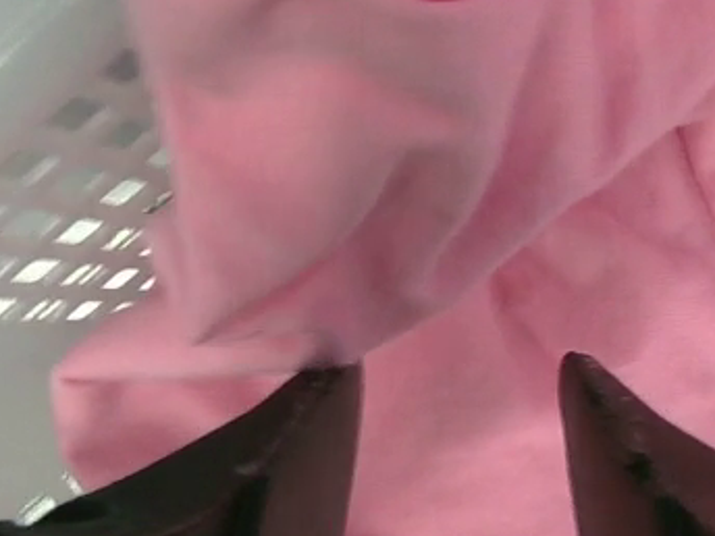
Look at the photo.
is it lined up with the crumpled bright pink cloth t-shirt at (632, 98) within 20mm or not No.
if the hand moves 50mm straight ahead, does it still fall short of the crumpled bright pink cloth t-shirt at (632, 98) No.
